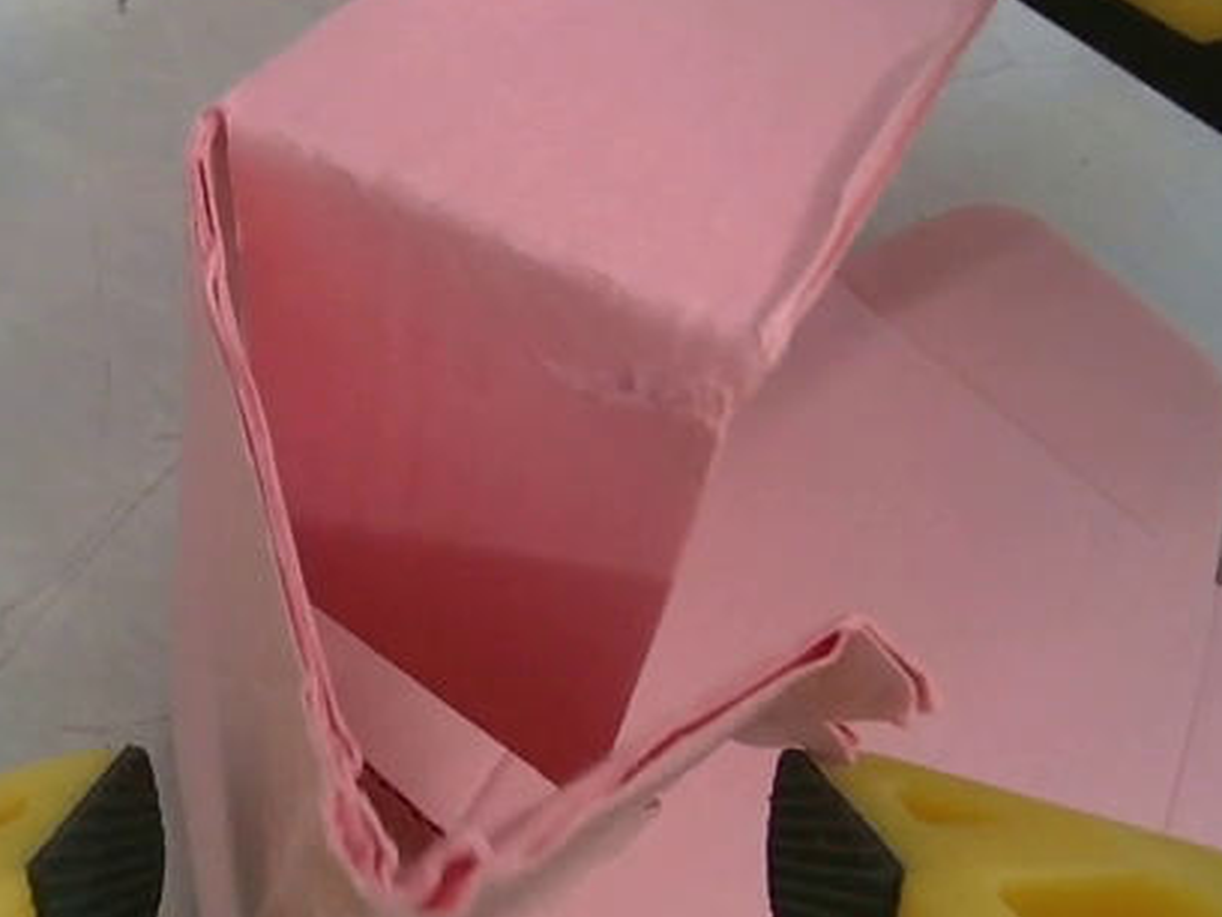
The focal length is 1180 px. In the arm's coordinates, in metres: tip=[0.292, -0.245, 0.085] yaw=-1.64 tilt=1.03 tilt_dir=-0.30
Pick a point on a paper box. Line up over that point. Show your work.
Paper box: at (531, 247)
Where the gripper would land: (269, 908)
Error right in the picture ≈ -0.012 m (measured parallel to the ground, though from here the point appears right of the landing spot)
Error up in the picture ≈ 0.024 m
Picture right, in the arm's axes = (cos(yaw), sin(yaw)) = (cos(-1.64), sin(-1.64)) = (-0.069, -0.998)
Picture up, in the arm's axes = (-sin(yaw), cos(yaw)) = (0.998, -0.069)
Move = error right × picture right + error up × picture up = -0.012 × (-0.069, -0.998) + 0.024 × (0.998, -0.069) = (0.025, 0.010) m
Goal = tip + move = (0.292, -0.245) + (0.025, 0.010) = (0.317, -0.235) m
Length of the move = √(0.025² + 0.010²) = 0.027 m
Lined up before the move (within 0.02 m)? 0.027 ≥ 0.02, so no
